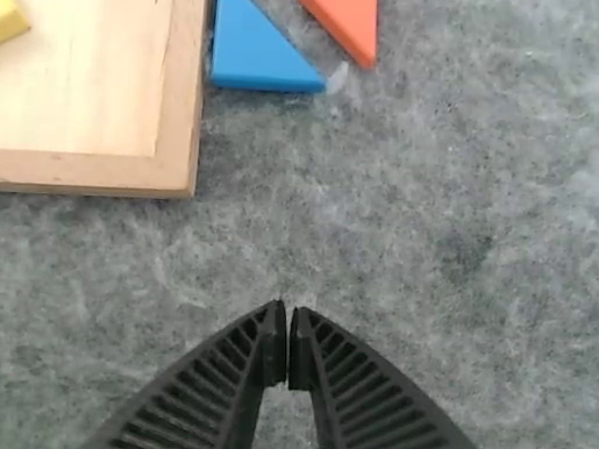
The estimated distance from the orange parallelogram at (x=342, y=1) to the light blue triangle at (x=254, y=49) is 3.1 cm.
The distance between the lens and the orange parallelogram at (x=342, y=1) is 16.0 cm.
The light blue triangle at (x=254, y=49) has a depth from the camera of 15.6 cm.
The spot at (x=542, y=356) lies at roughly 14.4 cm from the camera.
A straight line from the spot at (x=436, y=83) to the spot at (x=426, y=432) would be 11.4 cm long.
